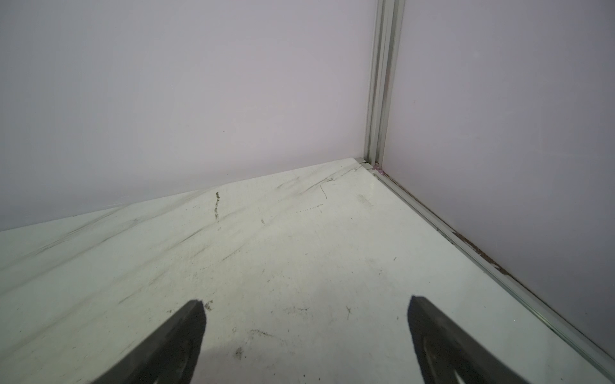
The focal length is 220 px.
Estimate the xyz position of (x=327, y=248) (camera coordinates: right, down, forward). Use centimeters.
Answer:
(2.9, 7.3, 26.8)

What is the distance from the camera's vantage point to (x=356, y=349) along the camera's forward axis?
180 millimetres

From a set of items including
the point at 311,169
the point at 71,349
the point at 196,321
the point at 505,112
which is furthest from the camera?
the point at 311,169

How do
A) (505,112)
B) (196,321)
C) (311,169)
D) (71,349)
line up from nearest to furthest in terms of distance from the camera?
(196,321) < (71,349) < (505,112) < (311,169)

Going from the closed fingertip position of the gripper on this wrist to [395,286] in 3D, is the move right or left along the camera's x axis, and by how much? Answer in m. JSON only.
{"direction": "right", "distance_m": 0.096}

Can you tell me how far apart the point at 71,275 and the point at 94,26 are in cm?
29.2

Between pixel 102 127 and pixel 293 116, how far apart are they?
30.3cm

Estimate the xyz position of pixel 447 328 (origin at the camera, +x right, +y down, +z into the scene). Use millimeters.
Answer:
(47, 44, 70)

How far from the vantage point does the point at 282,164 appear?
453mm

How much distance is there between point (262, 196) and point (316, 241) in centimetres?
13.0

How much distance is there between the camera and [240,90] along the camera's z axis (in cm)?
36.3

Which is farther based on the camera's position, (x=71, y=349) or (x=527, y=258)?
(x=527, y=258)

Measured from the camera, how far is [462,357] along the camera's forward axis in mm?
61

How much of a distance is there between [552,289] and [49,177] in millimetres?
690

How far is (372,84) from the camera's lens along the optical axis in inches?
16.60

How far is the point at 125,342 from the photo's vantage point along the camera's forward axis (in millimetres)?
192

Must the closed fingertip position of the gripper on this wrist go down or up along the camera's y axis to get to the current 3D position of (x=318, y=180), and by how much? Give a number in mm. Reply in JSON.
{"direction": "up", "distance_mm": 60}

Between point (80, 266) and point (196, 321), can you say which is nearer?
point (196, 321)

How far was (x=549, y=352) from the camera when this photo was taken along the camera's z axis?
172 millimetres

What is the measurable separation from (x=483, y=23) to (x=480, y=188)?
188 millimetres

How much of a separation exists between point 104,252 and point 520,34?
537 mm

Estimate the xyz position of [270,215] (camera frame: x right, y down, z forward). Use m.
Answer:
(-0.049, 0.042, 0.323)

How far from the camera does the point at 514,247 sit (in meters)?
0.266

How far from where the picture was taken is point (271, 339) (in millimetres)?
188

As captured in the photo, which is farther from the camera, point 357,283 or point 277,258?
point 277,258

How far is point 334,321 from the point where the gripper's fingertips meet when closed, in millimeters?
127

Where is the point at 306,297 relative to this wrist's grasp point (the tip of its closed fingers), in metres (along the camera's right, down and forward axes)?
(0.003, 0.055, 0.123)
